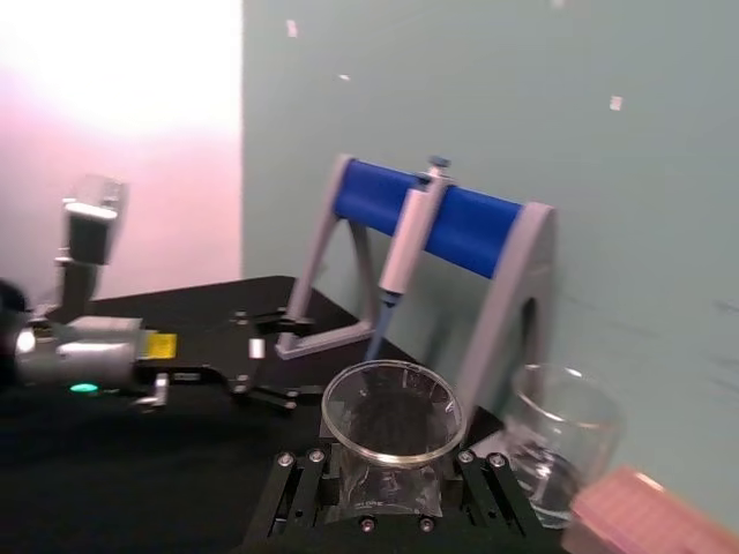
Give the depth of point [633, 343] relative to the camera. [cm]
41.3
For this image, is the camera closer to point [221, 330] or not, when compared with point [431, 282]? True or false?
true
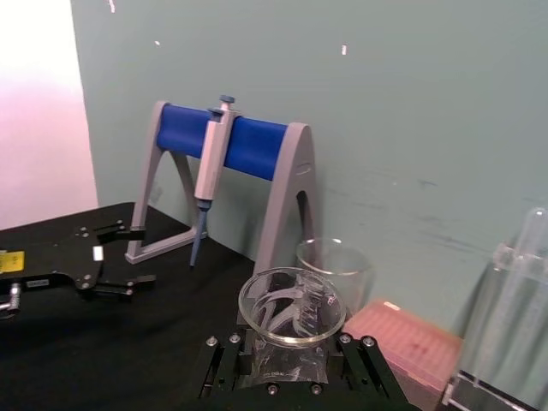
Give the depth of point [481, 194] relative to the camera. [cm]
35.9
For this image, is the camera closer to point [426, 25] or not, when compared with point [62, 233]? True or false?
true
